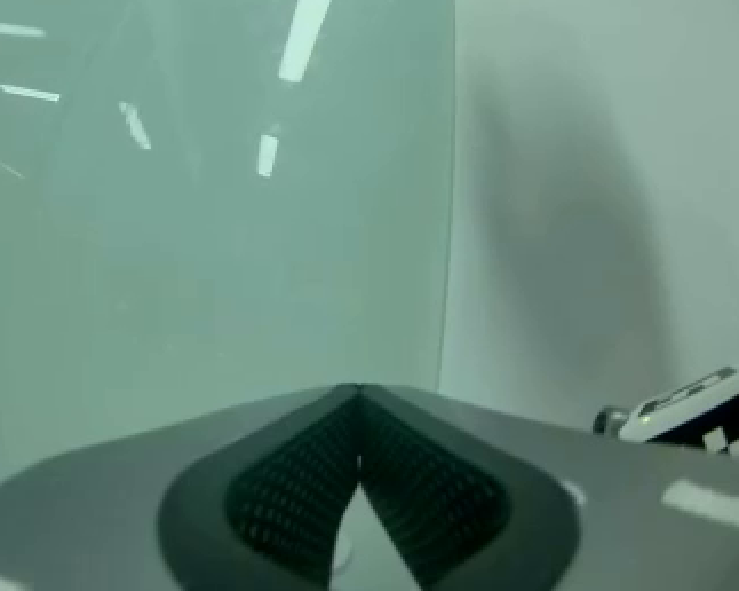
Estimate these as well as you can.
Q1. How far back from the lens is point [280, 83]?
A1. Estimated at 33.7 centimeters.

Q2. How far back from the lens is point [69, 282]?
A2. Estimated at 30.8 centimeters.

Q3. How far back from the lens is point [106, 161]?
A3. Estimated at 30.4 centimeters.

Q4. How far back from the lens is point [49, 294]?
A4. Estimated at 30.4 centimeters.

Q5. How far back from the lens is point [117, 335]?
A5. Estimated at 32.7 centimeters.

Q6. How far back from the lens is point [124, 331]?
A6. Estimated at 32.8 centimeters.

